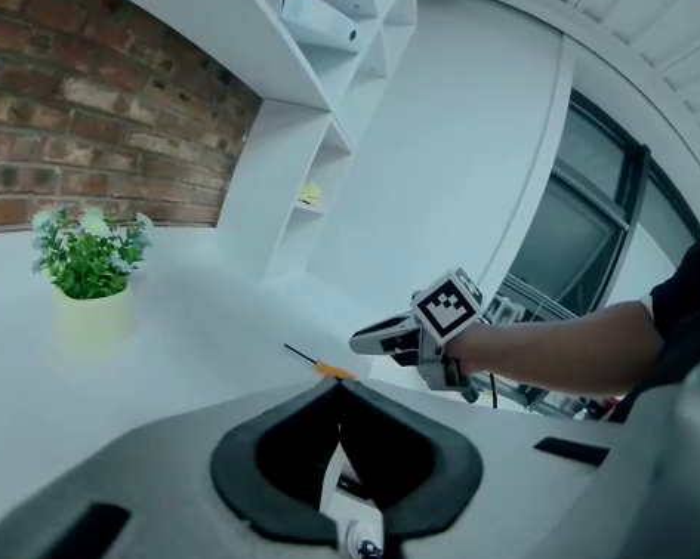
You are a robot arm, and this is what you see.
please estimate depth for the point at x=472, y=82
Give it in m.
0.813 m
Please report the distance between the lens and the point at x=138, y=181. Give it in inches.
14.6 in
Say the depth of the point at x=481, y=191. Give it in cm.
93.2 cm
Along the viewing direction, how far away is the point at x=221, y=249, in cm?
61.5 cm
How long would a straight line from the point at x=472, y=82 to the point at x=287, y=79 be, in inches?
40.8 in
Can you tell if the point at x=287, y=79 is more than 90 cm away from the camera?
No
